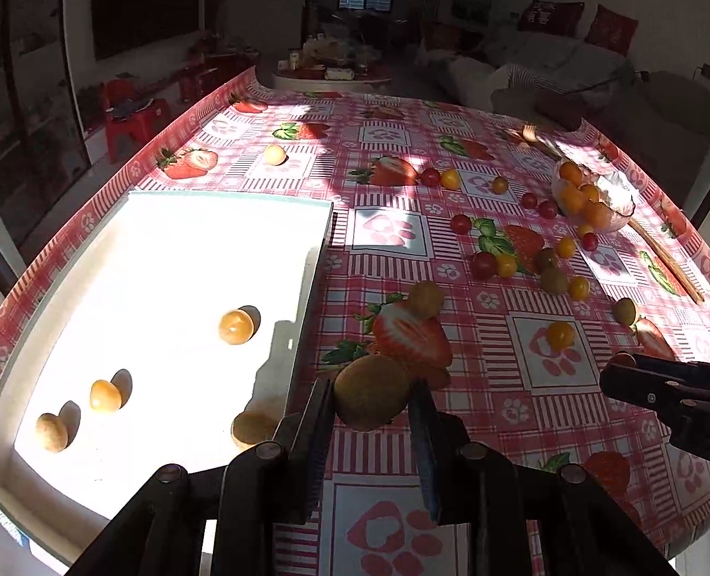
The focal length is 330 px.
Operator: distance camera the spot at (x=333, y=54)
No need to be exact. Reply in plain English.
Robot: Its depth is about 1.6 m.
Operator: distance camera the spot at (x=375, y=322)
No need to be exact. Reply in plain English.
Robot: Its depth is about 0.2 m.
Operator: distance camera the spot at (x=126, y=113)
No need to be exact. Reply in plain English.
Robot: Its depth is about 1.4 m.
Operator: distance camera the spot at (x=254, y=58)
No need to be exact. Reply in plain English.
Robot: Its depth is about 3.2 m.
